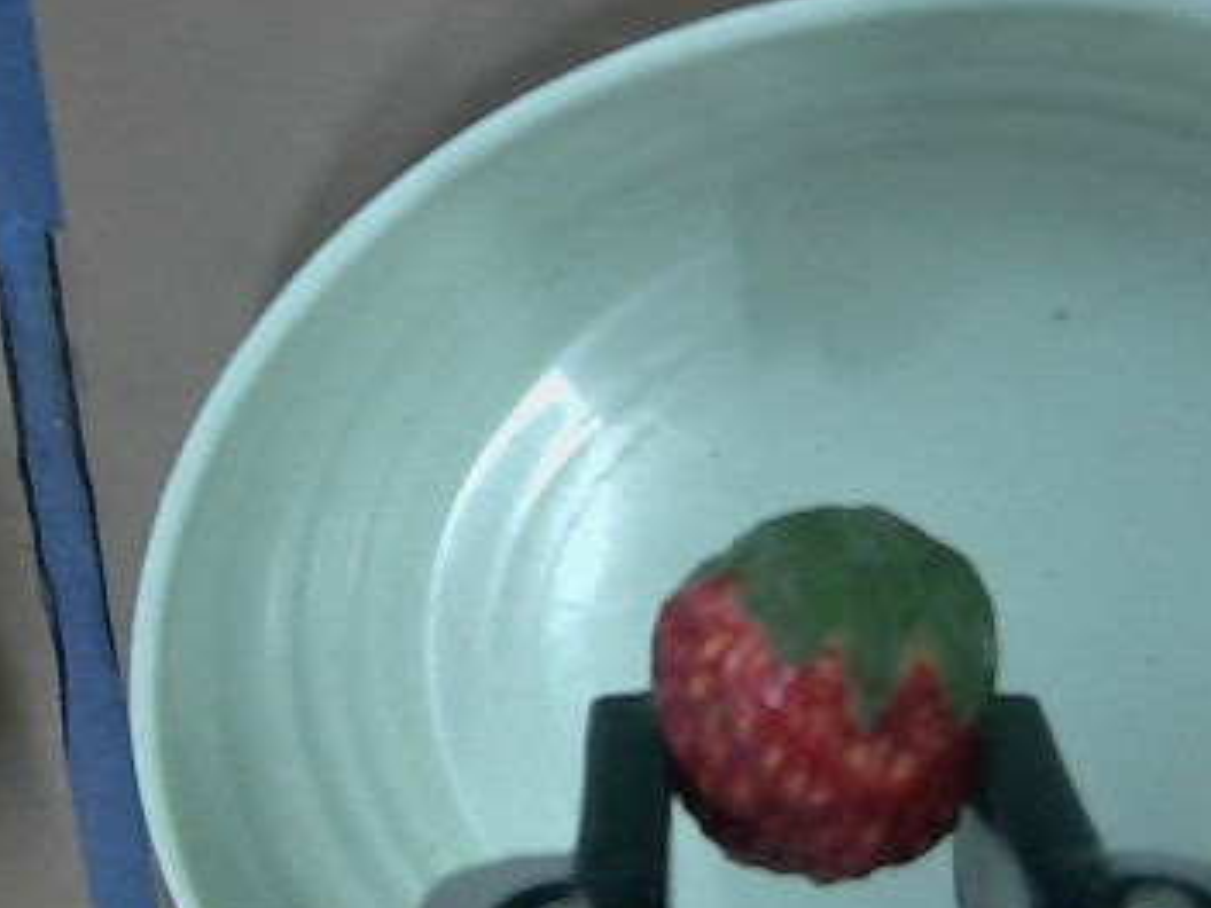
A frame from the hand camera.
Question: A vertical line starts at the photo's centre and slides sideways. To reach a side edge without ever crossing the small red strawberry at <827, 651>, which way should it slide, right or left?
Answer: Left

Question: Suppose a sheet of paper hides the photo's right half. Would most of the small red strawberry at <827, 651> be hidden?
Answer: Yes

